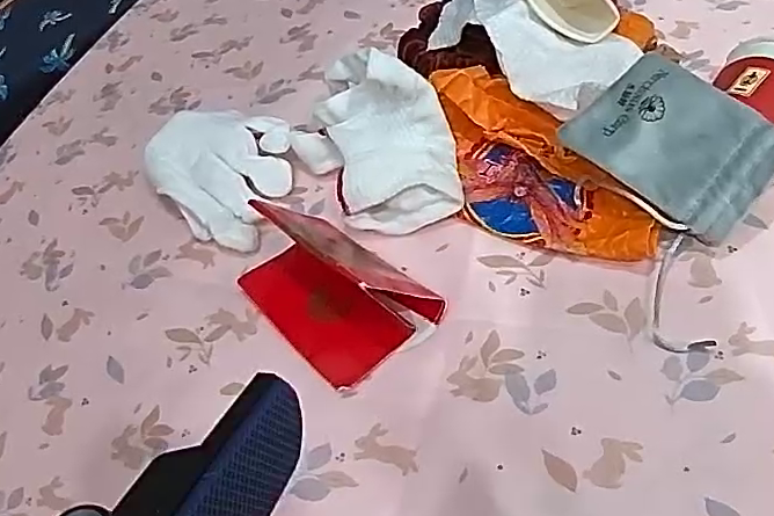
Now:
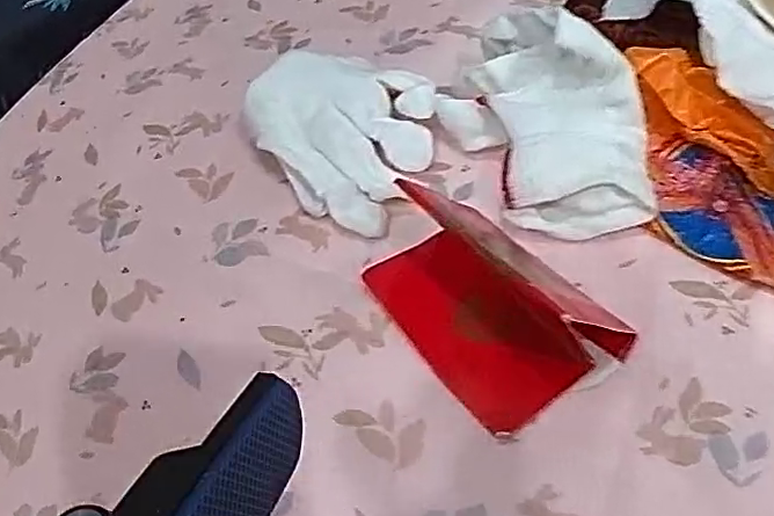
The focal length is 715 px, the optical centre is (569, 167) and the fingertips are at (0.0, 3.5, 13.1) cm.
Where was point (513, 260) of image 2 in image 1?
[351, 256]
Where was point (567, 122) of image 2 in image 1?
[385, 139]
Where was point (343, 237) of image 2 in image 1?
[225, 254]
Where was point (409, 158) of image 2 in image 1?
[273, 186]
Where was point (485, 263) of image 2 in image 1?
[323, 260]
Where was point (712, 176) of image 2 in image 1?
[512, 168]
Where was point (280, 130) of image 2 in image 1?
[173, 177]
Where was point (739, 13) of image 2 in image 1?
[531, 27]
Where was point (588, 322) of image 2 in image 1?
[403, 294]
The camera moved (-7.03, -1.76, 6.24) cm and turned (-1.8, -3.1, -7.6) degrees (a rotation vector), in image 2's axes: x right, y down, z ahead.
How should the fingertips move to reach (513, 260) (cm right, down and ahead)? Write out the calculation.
In image 1: (351, 256)
Lens distortion: too large to triangulate
Estimated depth ≈ 24.1 cm
Right of the camera = (x − centre x) × depth ÷ focal length = (513 − 569) × 24.1 ÷ 715 = -1.9 cm
Down from the camera = (y − centre y) × depth ÷ focal length = (260 − 167) × 24.1 ÷ 715 = 3.1 cm
Offset = (right, down, depth) − fingertips = (-1.9, 3.1, 24.1) − (0.0, 3.5, 13.1) = (-1.9, -0.4, 11.0) cm
Is that point where the fingertips would close? no
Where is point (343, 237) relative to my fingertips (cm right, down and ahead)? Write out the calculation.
In image 1: (225, 254)
Lens distortion: too large to triangulate
Estimated depth ≈ 29.1 cm
Right of the camera ≈ -9.6 cm
Down from the camera ≈ 2.9 cm
Offset = (right, down, depth) − fingertips = (-9.6, 2.9, 29.1) − (0.0, 3.5, 13.1) = (-9.6, -0.6, 16.0) cm
Is that point where the fingertips would close? no
